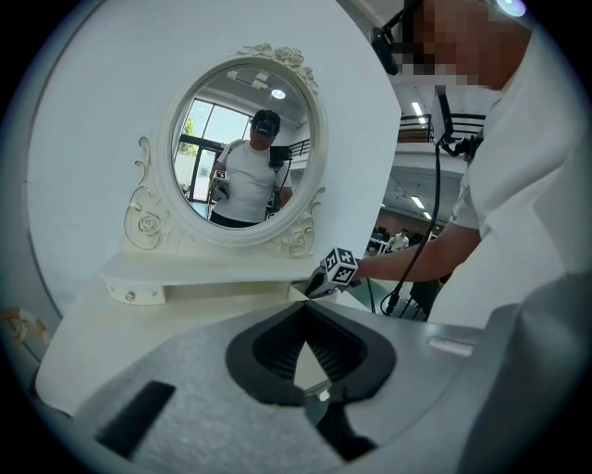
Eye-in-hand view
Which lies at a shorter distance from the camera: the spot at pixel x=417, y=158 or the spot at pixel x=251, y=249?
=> The spot at pixel x=251, y=249.
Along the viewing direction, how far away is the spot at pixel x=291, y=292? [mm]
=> Roughly 476 mm.
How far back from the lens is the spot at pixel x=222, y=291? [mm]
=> Roughly 412 mm.
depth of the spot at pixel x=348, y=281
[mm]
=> Roughly 372 mm.
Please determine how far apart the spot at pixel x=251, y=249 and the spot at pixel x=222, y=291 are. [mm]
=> Roughly 173 mm.
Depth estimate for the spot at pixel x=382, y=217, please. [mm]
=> Roughly 5118 mm.
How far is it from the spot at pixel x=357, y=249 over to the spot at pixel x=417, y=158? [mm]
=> Roughly 2796 mm.
